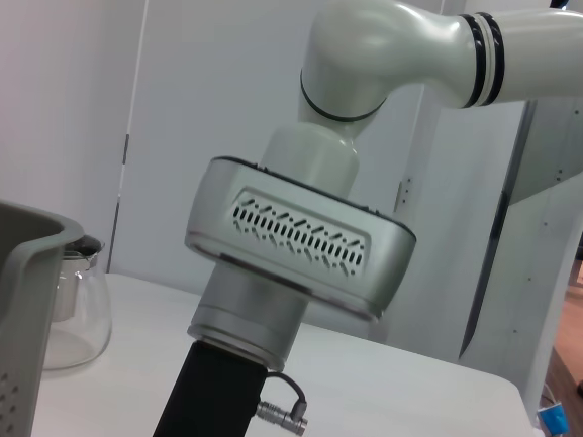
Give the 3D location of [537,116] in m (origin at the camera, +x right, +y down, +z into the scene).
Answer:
(0.590, -0.246, 1.518)

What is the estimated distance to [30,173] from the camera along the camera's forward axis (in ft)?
2.234

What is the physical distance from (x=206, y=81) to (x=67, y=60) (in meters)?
0.186

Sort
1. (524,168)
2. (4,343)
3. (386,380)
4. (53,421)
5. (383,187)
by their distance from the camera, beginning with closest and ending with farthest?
(4,343), (53,421), (386,380), (383,187), (524,168)

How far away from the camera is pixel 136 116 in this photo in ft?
2.767

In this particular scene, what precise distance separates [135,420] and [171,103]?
46.9 cm

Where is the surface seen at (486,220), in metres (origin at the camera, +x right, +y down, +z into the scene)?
(0.291, 0.003, 0.937)

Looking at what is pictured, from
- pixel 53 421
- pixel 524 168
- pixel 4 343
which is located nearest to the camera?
pixel 4 343

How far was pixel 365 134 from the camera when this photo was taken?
81.2cm

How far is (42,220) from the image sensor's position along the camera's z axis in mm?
329

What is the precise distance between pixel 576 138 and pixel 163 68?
1.098 m

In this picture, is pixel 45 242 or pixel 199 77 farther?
pixel 199 77

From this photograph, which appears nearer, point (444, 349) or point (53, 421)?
point (53, 421)

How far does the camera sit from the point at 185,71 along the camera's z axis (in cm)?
82.8

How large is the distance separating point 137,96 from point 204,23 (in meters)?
0.133

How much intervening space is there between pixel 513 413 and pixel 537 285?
37.99 inches

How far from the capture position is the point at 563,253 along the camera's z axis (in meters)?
1.542

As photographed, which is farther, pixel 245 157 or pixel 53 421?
pixel 245 157

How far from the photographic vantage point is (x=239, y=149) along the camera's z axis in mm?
832

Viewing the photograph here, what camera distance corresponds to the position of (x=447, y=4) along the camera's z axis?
0.791 m

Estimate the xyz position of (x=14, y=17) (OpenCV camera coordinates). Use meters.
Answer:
(-0.276, -0.201, 0.614)

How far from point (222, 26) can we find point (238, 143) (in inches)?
6.08

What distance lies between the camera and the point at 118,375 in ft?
1.853
